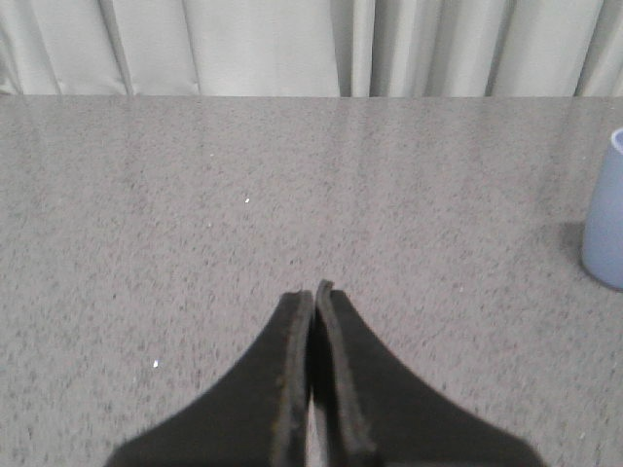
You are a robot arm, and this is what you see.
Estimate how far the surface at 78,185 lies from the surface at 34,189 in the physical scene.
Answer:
I'd say 3.7 cm.
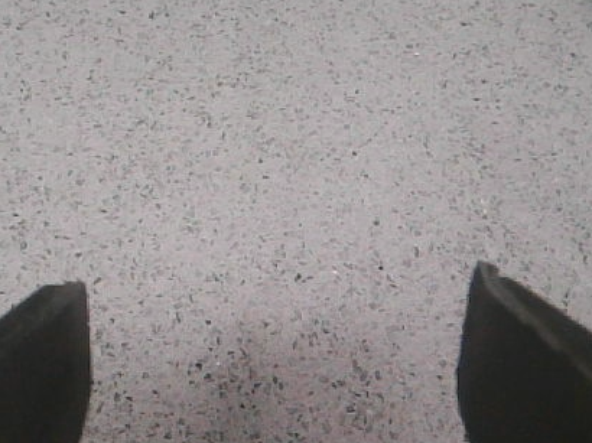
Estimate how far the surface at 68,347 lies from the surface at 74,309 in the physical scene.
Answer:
I'd say 0.6 cm.
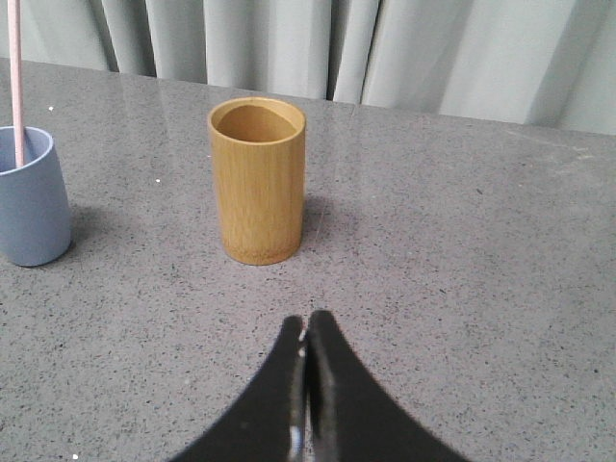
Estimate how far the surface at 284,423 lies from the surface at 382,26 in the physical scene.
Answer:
I'd say 64.8 cm.
